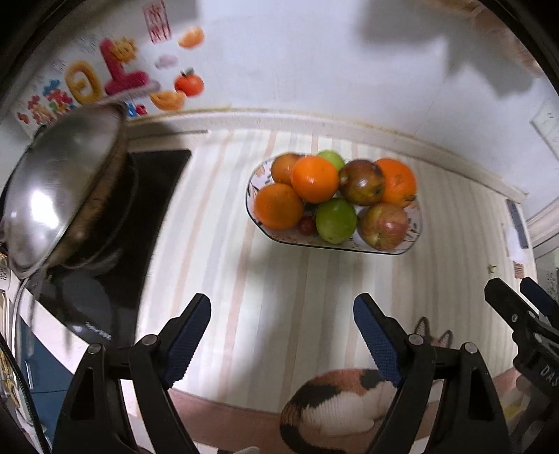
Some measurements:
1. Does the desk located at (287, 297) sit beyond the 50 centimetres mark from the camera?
no
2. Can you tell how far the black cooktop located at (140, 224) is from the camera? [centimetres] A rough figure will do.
31 centimetres
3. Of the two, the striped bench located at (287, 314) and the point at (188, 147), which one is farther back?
the point at (188, 147)
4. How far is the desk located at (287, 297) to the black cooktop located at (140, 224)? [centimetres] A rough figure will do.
27 centimetres
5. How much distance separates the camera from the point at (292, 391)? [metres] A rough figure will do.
0.23 metres
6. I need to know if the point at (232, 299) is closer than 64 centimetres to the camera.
yes
